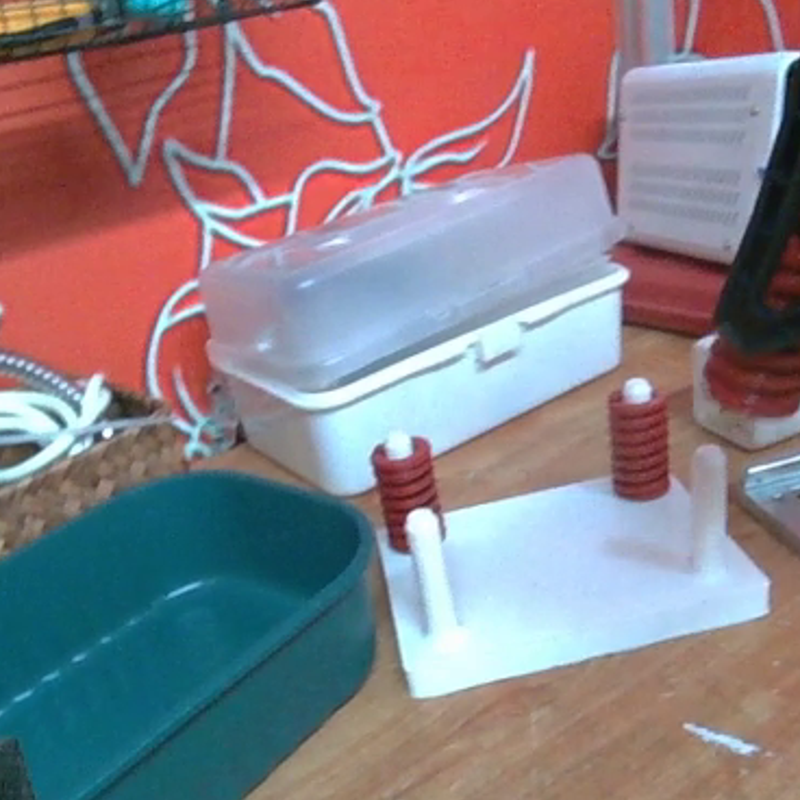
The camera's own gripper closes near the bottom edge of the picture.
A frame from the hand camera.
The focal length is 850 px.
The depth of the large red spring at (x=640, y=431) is 0.42 meters.
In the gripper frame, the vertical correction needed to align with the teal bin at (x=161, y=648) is 0.18 meters down.
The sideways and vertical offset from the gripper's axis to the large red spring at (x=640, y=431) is 0.10 meters right and 0.09 meters down.
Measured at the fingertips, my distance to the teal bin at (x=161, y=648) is 0.34 meters.
